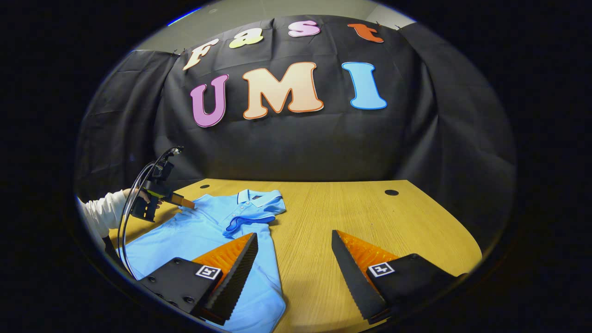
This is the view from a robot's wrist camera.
far object the folded sleeve located at column 247, row 221 vs the point at column 211, row 202:
the point at column 211, row 202
sensor-to-point at column 396, row 187 distance:
19.9 inches
camera depth of the point at column 224, row 72:
21.8 inches
the point at column 299, row 130 depth from viewpoint:
23.7 inches
line length the folded sleeve located at column 247, row 221 to the point at column 211, row 202:
9.1 inches
camera range to the point at column 376, row 262:
3.0 inches
